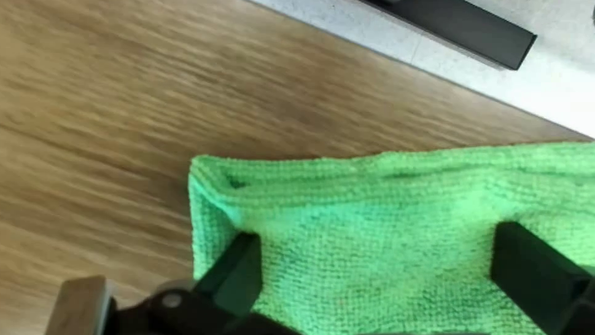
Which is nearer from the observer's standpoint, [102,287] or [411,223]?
[102,287]

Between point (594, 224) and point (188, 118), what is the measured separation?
13.8 centimetres

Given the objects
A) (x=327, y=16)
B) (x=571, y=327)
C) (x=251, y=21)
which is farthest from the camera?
(x=327, y=16)

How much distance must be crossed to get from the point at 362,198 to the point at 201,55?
67mm

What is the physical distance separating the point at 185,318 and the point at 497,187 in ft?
0.343

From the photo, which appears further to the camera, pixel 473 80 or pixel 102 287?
pixel 473 80

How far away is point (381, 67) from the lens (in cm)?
14.5

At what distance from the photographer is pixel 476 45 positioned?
853mm

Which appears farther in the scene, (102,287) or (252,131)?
(252,131)

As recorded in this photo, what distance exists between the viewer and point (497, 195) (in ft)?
0.483

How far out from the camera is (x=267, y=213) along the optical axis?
0.463ft

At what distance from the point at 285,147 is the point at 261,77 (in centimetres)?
2.3

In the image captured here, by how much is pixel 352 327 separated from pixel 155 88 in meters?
0.101

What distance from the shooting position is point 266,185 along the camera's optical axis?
0.474 ft

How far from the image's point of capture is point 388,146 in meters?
0.150

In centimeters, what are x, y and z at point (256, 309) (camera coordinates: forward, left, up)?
(9.4, 0.9, -3.0)

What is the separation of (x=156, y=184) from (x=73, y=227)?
3.1 centimetres

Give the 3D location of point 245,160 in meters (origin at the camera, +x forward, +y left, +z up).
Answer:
(0.145, 0.017, 0.002)

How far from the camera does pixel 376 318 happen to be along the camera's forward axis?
0.497 feet

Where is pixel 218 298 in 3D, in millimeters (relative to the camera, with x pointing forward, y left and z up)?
(112, 20, -33)

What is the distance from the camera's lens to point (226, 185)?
0.468 feet

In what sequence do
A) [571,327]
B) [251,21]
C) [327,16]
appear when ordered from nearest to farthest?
[571,327] < [251,21] < [327,16]

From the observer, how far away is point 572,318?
0.300ft
